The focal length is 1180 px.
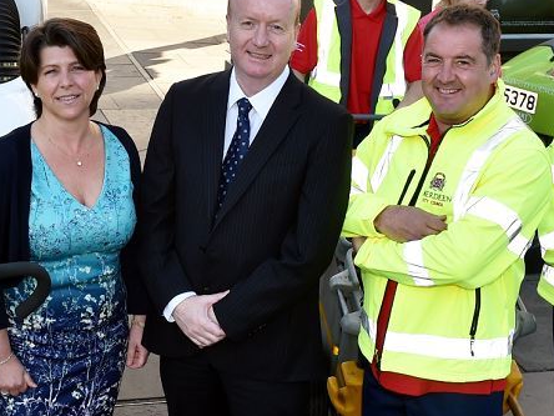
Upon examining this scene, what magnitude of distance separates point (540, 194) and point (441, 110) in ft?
1.25

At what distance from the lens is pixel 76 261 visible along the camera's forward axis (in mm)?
3372

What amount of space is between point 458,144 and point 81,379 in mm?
1313

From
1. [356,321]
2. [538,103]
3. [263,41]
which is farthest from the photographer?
[538,103]

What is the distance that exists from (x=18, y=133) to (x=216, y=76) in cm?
62

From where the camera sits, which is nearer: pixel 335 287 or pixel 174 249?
pixel 174 249

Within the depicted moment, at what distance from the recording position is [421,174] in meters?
3.64

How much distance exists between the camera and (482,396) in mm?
3592

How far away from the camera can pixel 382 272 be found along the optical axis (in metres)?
3.58

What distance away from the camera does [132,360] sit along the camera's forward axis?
143 inches

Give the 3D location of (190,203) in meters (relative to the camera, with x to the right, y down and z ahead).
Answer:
(-0.25, -0.01, 3.45)

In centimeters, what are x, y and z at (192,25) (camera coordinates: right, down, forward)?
(-103, -220, 1443)

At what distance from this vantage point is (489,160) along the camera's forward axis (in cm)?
349

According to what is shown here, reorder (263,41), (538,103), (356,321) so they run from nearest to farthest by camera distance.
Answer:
1. (263,41)
2. (356,321)
3. (538,103)

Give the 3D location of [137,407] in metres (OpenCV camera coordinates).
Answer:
(-0.64, 0.93, 5.39)

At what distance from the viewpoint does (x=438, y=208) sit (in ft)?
11.7

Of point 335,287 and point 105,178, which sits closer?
point 105,178

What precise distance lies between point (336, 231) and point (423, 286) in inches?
13.0

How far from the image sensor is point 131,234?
347 centimetres

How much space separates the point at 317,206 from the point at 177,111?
505 mm

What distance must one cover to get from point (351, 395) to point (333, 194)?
4.16 ft

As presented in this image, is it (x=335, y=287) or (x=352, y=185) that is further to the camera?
(x=335, y=287)

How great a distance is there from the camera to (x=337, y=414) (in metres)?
4.77
